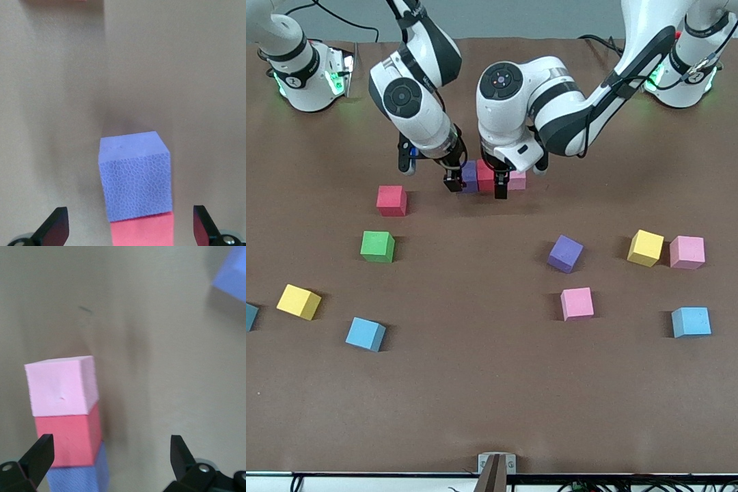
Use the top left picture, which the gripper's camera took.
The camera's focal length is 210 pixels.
> Sideways and up-down adjustment to point the claw at the purple cube at column 136, row 175?
a: right: 0.2 inches, up: 1.0 inches
b: right: 0.2 inches, down: 1.0 inches
a
